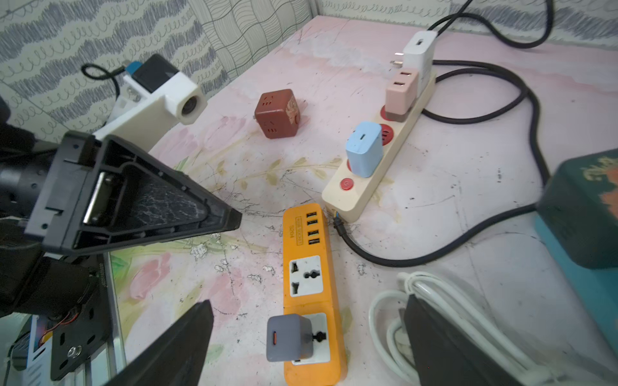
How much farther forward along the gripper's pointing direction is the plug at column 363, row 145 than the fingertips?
Still 16.0 centimeters.
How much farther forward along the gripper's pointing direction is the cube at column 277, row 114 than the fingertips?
Still 29.6 centimeters.
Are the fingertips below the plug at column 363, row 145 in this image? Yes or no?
Yes.
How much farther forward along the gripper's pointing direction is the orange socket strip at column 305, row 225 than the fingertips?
Still 14.1 centimeters.
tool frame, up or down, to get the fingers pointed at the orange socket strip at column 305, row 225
Move the gripper down.
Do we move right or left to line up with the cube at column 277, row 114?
Left for the cube at column 277, row 114.
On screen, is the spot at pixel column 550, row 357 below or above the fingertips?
In the image, the spot at pixel column 550, row 357 is below the fingertips.
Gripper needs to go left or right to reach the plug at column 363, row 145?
Right, no doubt.
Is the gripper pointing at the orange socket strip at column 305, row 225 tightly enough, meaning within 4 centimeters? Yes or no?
No
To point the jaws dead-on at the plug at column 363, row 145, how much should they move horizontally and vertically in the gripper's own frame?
You'd move 5.9 centimeters right and 2.5 centimeters up.
